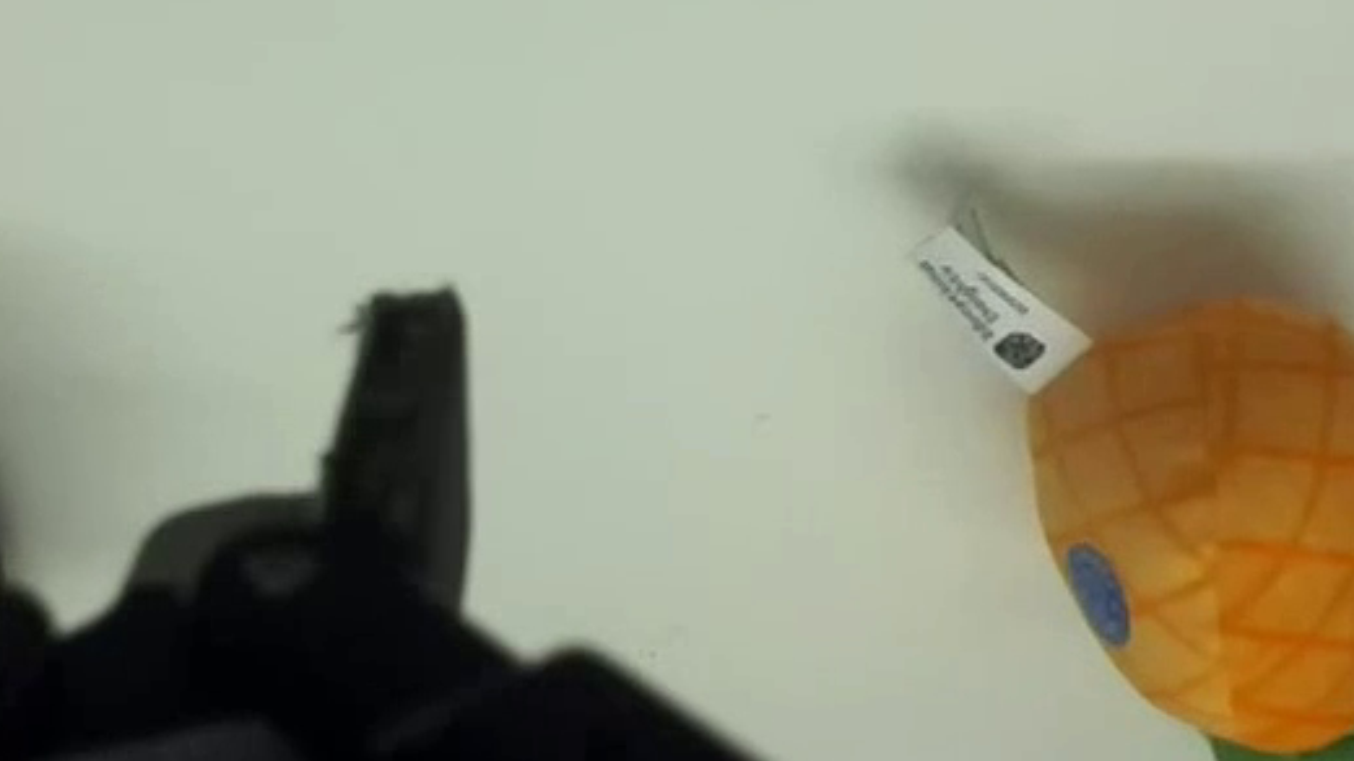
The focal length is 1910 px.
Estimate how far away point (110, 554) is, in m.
0.513
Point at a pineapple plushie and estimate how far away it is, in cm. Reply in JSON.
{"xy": [1238, 474], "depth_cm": 38.2}
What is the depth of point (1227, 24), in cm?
42.2
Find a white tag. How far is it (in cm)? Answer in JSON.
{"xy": [1030, 338], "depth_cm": 42.2}
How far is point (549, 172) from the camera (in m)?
0.451
